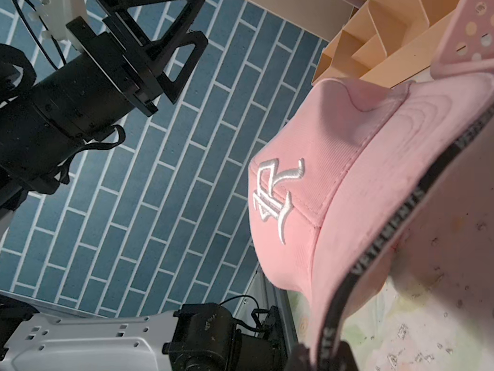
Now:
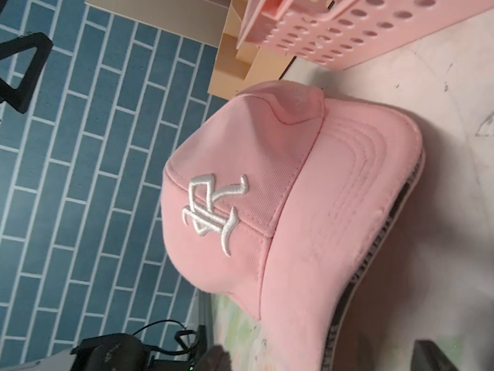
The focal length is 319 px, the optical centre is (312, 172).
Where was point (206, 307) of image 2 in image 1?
[280, 294]
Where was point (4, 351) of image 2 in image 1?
[87, 289]
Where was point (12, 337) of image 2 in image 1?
[96, 278]
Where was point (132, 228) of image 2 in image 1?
[211, 199]
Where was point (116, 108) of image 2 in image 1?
[214, 83]
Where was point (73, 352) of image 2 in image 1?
[176, 315]
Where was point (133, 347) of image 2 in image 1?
[225, 319]
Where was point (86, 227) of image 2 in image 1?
[171, 190]
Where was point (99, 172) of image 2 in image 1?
[190, 141]
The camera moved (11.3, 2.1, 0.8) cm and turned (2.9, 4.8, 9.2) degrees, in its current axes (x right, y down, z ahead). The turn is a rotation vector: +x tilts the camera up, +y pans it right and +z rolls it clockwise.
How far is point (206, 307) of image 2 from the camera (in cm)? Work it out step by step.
Same point in image 1: (280, 294)
Lens distortion: small, but non-square pixels can throw off triangulation
Estimated depth ≈ 55.0 cm
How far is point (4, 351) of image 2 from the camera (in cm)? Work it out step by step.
Same point in image 1: (87, 289)
Lens distortion: small, but non-square pixels can throw off triangulation
Estimated depth ≈ 63.2 cm
